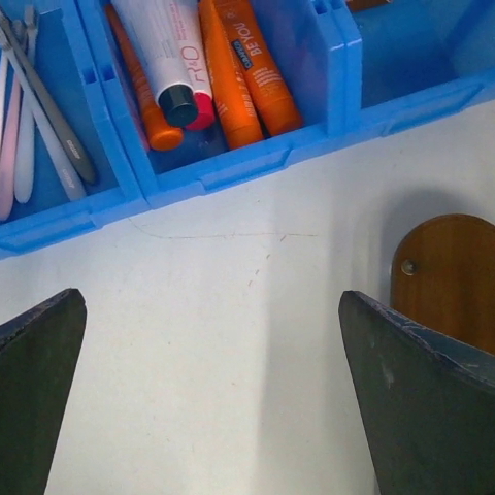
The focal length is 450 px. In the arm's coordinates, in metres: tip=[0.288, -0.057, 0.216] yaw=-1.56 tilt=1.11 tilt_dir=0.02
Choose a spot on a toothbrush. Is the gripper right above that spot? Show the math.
Toothbrush: pixel (71, 183)
Spot straight below the gripper: (220, 333)
Offset right in the picture ~ -0.121 m
Offset up in the picture ~ 0.121 m
Picture right, in the arm's axes = (cos(yaw), sin(yaw)) = (cos(-1.56), sin(-1.56)) = (0.011, -1.000)
Picture up, in the arm's axes = (-sin(yaw), cos(yaw)) = (1.000, 0.011)
Move = offset right * picture right + offset up * picture up = -0.121 * (0.011, -1.000) + 0.121 * (1.000, 0.011) = (0.120, 0.122) m
Target = tip + move = (0.288, -0.057) + (0.120, 0.122) = (0.408, 0.065) m
Distance to move = sqrt(0.120**2 + 0.122**2) = 0.171 m
Lined up (within 0.02 m)? 0.171 >= 0.02, so no
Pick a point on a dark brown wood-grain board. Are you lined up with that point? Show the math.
Dark brown wood-grain board: pixel (459, 296)
Spot straight below the gripper: (220, 333)
Offset right in the picture ~ 0.178 m
Offset up in the picture ~ 0.024 m
Picture right, in the arm's axes = (cos(yaw), sin(yaw)) = (cos(-1.56), sin(-1.56)) = (0.011, -1.000)
Picture up, in the arm's axes = (-sin(yaw), cos(yaw)) = (1.000, 0.011)
Move = offset right * picture right + offset up * picture up = 0.178 * (0.011, -1.000) + 0.024 * (1.000, 0.011) = (0.026, -0.178) m
Target = tip + move = (0.288, -0.057) + (0.026, -0.178) = (0.314, -0.235) m
Distance to move = sqrt(0.026**2 + (-0.178)**2) = 0.180 m
Lined up (within 0.02 m)? 0.180 >= 0.02, so no
